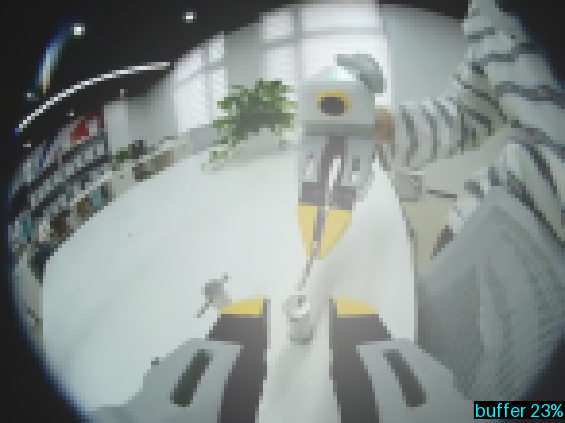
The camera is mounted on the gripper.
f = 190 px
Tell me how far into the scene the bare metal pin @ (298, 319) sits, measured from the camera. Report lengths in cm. About 12.5 cm
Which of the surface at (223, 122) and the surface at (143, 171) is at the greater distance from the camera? The surface at (143, 171)
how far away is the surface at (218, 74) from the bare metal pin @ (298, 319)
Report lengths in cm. About 353.2 cm
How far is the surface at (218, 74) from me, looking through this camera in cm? About 229.2 cm
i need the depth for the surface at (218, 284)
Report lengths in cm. About 14.7 cm
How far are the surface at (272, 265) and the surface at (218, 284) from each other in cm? About 10.9 cm
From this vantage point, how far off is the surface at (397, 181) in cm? About 118.7 cm
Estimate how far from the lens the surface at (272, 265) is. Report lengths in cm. About 25.0 cm
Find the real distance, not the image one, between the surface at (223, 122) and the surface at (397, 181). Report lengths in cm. About 116.6 cm
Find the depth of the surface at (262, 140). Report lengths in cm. About 79.1 cm
